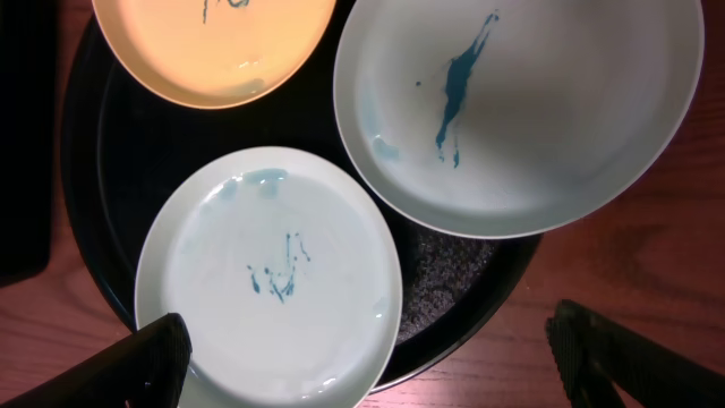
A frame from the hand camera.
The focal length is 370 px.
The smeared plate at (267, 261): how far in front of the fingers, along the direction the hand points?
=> About 139 millimetres.
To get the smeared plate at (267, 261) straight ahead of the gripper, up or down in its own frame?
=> Shift down.
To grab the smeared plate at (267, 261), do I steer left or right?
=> Going by the photo, left.
